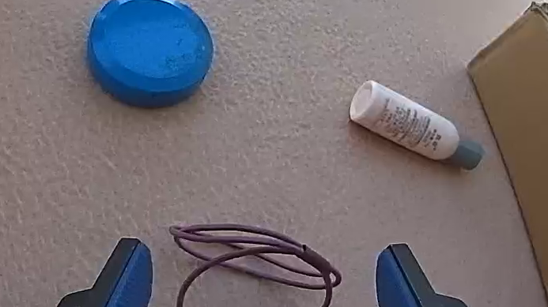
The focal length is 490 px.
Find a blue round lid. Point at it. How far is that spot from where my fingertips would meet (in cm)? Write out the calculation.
Where the fingertips would meet: at (263, 247), depth ~ 13.1 cm
Blue round lid: at (149, 47), depth ~ 18.1 cm
Ahead = object depth - fingertip depth = 18.1 - 13.1 = 5.0 cm
Right of the fingertips ~ -4.4 cm
Down from the fingertips ~ -6.3 cm
Distance = sqrt(ahead**2 + right**2 + down**2) = sqrt(5.0**2 + (-4.4)**2 + (-6.3)**2) = 9.2 cm
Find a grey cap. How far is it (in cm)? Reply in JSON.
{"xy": [466, 157], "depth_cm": 22.7}
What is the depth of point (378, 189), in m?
0.210
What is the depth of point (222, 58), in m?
0.210
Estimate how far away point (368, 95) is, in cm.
21.3
